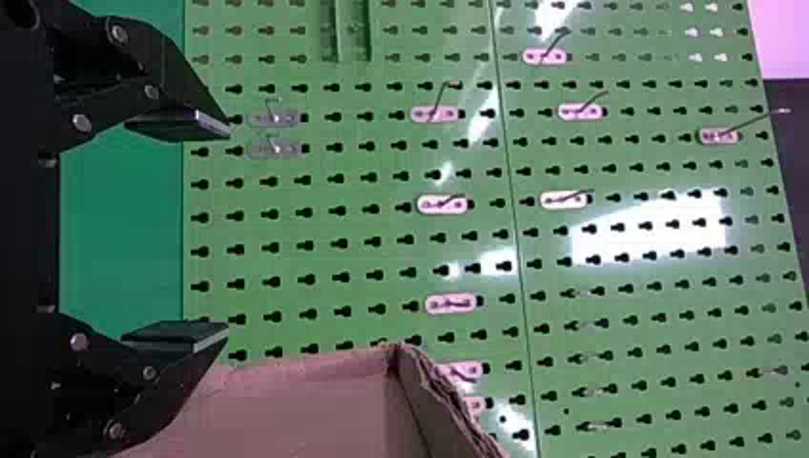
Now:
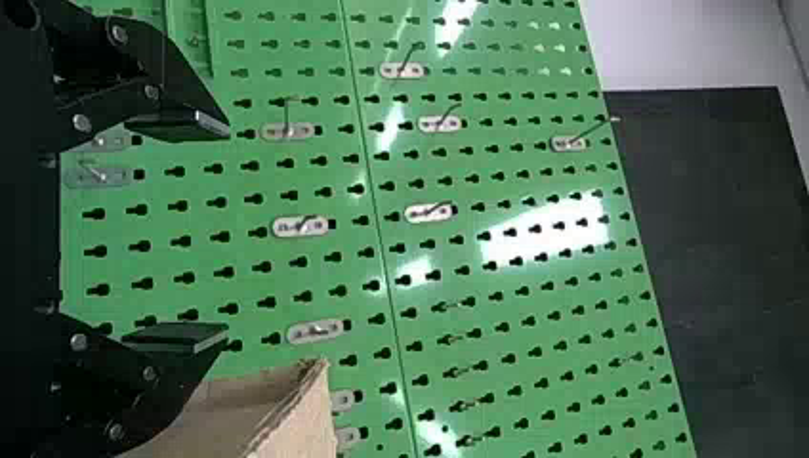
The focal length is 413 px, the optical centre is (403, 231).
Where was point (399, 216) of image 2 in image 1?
[534, 201]
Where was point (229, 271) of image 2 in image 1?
[377, 241]
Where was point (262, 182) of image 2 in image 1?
[409, 160]
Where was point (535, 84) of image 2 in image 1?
[684, 72]
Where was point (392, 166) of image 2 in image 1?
[529, 152]
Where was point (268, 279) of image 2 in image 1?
[410, 251]
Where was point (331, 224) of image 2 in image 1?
[469, 204]
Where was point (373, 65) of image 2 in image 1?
[516, 51]
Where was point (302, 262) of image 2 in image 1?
[441, 238]
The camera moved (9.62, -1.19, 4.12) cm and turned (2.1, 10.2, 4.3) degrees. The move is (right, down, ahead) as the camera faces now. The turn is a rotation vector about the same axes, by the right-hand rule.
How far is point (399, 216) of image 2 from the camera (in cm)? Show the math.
In image 1: (534, 201)
Lens distortion: small
Corrected for the turn = (534, 201) rotated by (-2.1, -10.2, -4.3) degrees = (455, 210)
Disparity in x = 455 - 399 = 56 px
Pixels from centre = 455 - 403 = 52 px
Depth = (focal length · move right - pixels from centre · move ahead) / disparity = (413 · 9.62 - 52 · 4.12) / 56 = (3973.06 - 214.24) / 56 = 3758.82 / 56 = 67.1 cm
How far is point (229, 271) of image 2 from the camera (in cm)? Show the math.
In image 1: (377, 241)
Lens distortion: small
Corrected for the turn = (377, 241) rotated by (-2.1, -10.2, -4.3) degrees = (303, 261)
Disparity in x = 303 - 229 = 74 px
Pixels from centre = 303 - 403 = -100 px
Depth = (focal length · move right - pixels from centre · move ahead) / disparity = (413 · 9.62 - (-100) · 4.12) / 74 = (3973.06 - (-412)) / 74 = 4385.06 / 74 = 59.3 cm
